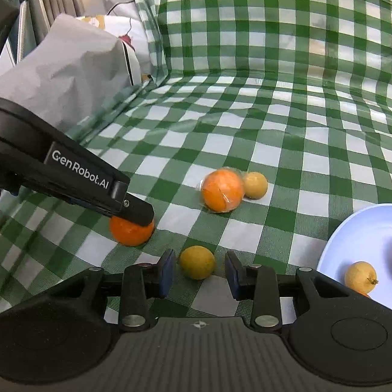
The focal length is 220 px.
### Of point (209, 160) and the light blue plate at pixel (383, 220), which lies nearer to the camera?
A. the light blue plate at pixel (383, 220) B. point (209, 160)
A

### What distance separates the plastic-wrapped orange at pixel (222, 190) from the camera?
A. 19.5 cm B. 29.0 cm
A

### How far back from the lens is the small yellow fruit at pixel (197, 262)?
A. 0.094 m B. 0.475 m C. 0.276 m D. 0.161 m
D

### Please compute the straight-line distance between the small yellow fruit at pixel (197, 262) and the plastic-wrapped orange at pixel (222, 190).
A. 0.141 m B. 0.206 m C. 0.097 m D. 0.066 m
D

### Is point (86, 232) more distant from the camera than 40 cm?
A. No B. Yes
A

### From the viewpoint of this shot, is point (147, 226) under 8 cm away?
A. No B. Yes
A

